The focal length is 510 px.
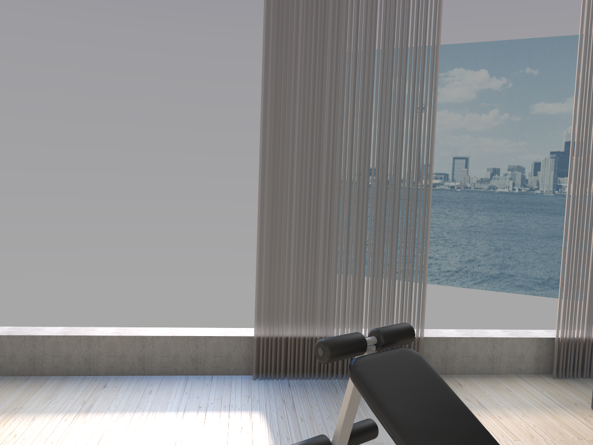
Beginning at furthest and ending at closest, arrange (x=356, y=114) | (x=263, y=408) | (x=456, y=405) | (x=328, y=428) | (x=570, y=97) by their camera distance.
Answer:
1. (x=570, y=97)
2. (x=356, y=114)
3. (x=263, y=408)
4. (x=328, y=428)
5. (x=456, y=405)

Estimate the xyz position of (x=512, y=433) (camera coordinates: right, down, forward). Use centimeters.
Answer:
(113, 110, 269)

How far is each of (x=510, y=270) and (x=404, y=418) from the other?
3135cm

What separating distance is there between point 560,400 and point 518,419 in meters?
0.48

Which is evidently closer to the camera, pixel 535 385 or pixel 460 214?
pixel 535 385

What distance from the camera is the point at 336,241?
10.7ft

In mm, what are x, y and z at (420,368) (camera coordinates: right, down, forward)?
(431, 510, 1791)

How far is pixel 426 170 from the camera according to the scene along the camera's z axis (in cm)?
327

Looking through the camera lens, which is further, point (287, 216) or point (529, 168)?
point (529, 168)

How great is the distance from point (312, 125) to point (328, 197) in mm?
462

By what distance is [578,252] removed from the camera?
3.48 meters

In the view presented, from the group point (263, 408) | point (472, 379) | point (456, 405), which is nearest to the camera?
point (456, 405)

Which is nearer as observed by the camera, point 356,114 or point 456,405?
point 456,405

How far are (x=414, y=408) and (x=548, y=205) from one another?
31035 mm

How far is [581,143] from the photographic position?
3.37 metres

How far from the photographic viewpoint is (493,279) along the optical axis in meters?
30.7

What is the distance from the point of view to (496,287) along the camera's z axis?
101 feet

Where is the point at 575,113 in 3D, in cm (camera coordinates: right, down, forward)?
(181, -71, 334)

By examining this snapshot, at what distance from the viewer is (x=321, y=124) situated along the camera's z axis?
3216mm

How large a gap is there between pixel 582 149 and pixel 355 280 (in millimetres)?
1719

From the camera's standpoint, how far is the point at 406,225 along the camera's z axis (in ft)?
10.9

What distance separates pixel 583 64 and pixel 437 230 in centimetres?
2944

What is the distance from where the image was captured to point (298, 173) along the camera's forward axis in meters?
3.19
